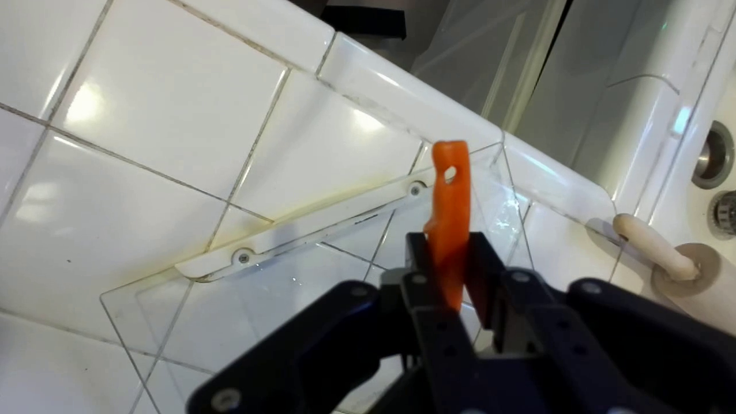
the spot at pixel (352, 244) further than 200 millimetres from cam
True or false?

True

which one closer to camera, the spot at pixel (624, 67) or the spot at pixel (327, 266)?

The spot at pixel (327, 266)

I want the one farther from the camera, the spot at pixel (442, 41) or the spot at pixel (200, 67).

The spot at pixel (442, 41)

